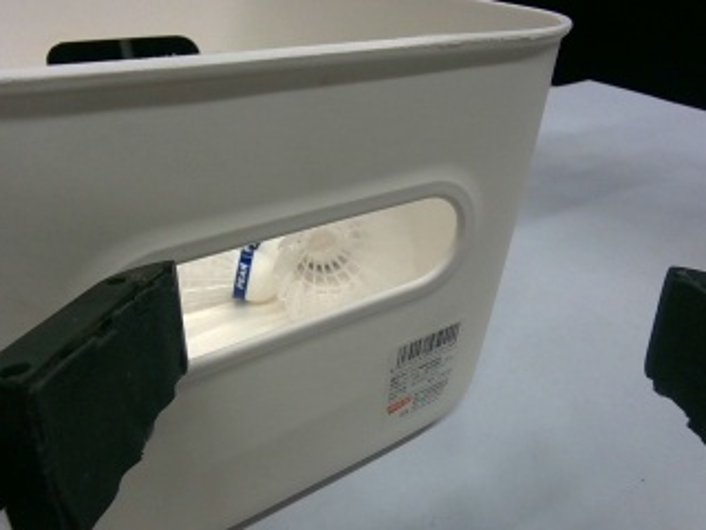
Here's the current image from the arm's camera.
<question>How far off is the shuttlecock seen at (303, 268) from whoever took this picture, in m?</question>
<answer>I'd estimate 0.263 m.</answer>
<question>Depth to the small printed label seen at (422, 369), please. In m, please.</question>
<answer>Roughly 0.155 m.</answer>
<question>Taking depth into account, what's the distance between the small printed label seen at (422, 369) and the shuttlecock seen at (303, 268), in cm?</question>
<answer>12.4 cm or so.</answer>
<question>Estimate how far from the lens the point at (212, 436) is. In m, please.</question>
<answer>0.121 m or so.</answer>
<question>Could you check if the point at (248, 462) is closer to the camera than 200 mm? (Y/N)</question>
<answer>Y</answer>
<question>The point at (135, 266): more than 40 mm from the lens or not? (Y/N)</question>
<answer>Y</answer>
